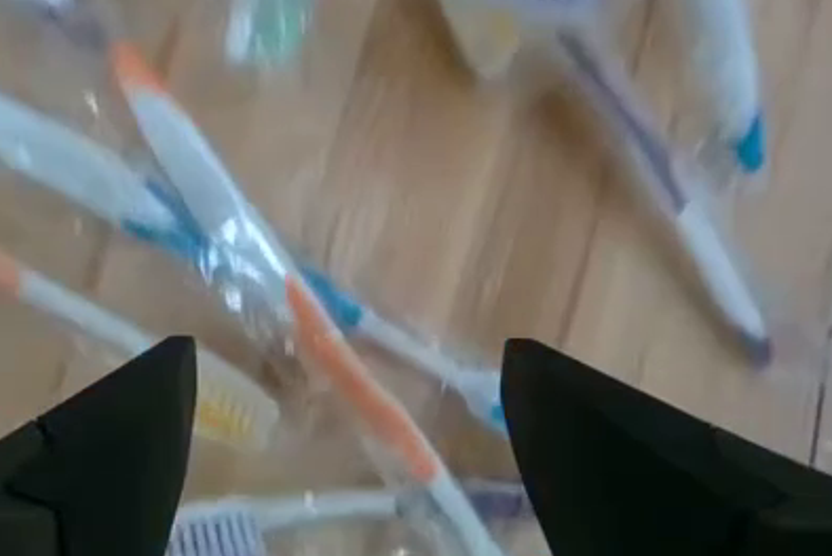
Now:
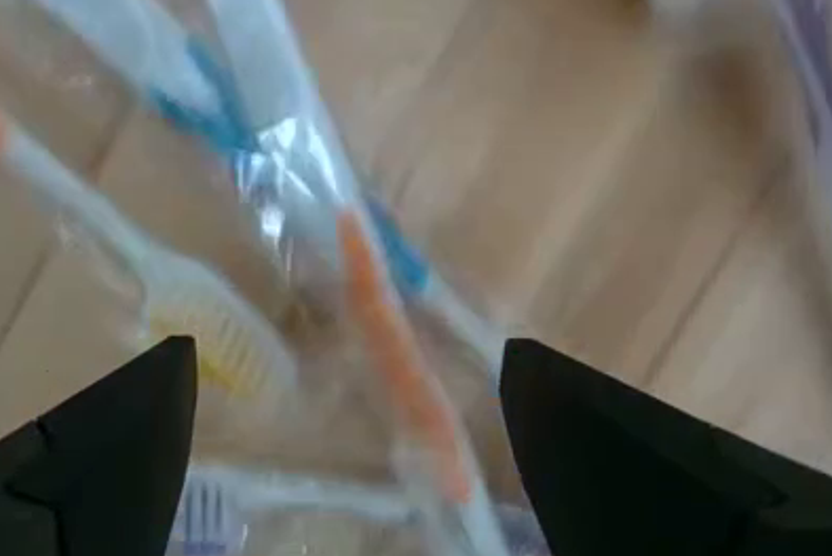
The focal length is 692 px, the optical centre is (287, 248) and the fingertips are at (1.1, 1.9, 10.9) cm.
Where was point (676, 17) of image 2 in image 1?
[497, 80]
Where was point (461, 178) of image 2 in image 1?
[371, 233]
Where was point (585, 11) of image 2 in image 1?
[432, 89]
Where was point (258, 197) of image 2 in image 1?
[219, 282]
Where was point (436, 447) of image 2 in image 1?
[400, 445]
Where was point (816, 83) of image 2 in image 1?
[609, 104]
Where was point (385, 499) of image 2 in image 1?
[371, 498]
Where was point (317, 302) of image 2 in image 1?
[282, 353]
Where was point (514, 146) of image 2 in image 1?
[405, 200]
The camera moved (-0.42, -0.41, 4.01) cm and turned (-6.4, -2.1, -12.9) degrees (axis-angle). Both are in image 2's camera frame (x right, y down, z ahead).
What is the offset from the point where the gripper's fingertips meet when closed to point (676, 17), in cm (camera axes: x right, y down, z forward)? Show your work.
Match in image 1: (497, 80)
Lens distortion: small
Corrected for the turn = (497, 80) rotated by (6.4, 2.1, 12.9) degrees = (574, 51)
Shift in x = 574 - 676 = -102 px
Pixels from centre = 574 - 287 = 287 px
Depth = (focal length * move right - pixels from centre * move ahead) / shift = (692 * (-0.42) - 287 * 4.01) / (-102) = (-290.64 - 1150.87) / (-102) = -1441.51 / (-102) = 14.1 cm
Right of the camera = (x - centre x) * depth / focal length = (676 - 287) * 14.1 / 692 = 7.9 cm
Down from the camera = (y - centre y) * depth / focal length = (17 - 248) * 14.1 / 692 = -4.7 cm
Offset = (right, down, depth) - fingertips = (7.9, -4.7, 14.1) - (1.1, 1.9, 10.9) = (6.8, -6.6, 3.2) cm
Would closing now pinch that exact spot? no
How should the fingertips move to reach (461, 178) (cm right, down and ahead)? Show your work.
Match in image 1: (371, 233)
Lens distortion: small
Corrected for the turn = (371, 233) rotated by (6.4, 2.1, 12.9) degrees = (407, 178)
Shift in x = 407 - 461 = -54 px
Pixels from centre = 407 - 287 = 120 px
Depth = (focal length * move right - pixels from centre * move ahead) / shift = (692 * (-0.42) - 120 * 4.01) / (-54) = (-290.64 - 481.2) / (-54) = -771.84 / (-54) = 14.3 cm
Right of the camera = (x - centre x) * depth / focal length = (461 - 287) * 14.3 / 692 = 3.6 cm
Down from the camera = (y - centre y) * depth / focal length = (178 - 248) * 14.3 / 692 = -1.4 cm
Offset = (right, down, depth) - fingertips = (3.6, -1.4, 14.3) - (1.1, 1.9, 10.9) = (2.5, -3.3, 3.4) cm
Would closing now pinch that exact spot? no
